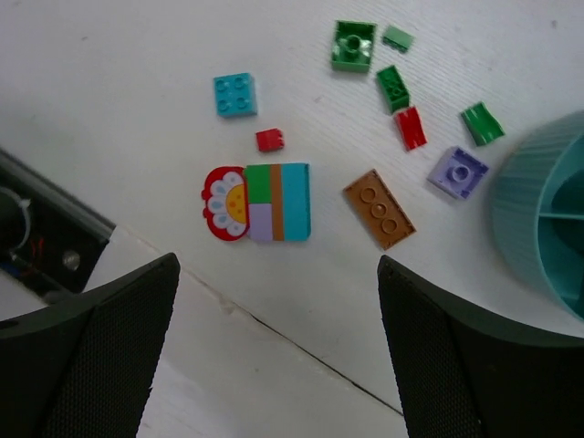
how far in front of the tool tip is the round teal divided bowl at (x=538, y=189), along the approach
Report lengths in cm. about 7 centimetres
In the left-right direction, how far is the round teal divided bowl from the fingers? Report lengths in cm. right by 15 centimetres
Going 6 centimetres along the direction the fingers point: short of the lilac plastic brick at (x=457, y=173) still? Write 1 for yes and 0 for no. 1
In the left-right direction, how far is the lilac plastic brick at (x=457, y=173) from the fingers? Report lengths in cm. right by 14 centimetres
